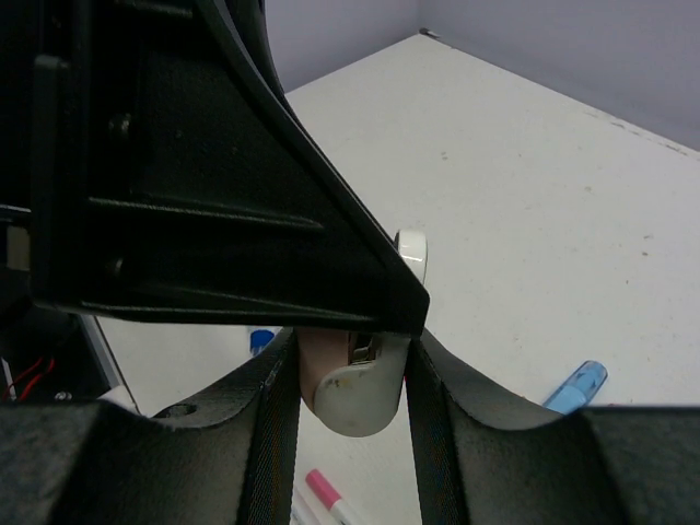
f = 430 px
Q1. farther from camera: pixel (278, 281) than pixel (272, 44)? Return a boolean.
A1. False

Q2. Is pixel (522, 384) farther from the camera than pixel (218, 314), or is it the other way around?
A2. Out of pixel (522, 384) and pixel (218, 314), the one further from the camera is pixel (522, 384).

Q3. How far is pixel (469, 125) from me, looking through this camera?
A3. The camera is separated from pixel (469, 125) by 620 millimeters.

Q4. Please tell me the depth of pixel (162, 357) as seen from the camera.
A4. Pixel (162, 357) lies at roughly 416 millimeters from the camera.

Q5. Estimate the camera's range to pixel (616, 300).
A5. The depth of pixel (616, 300) is 417 millimeters.

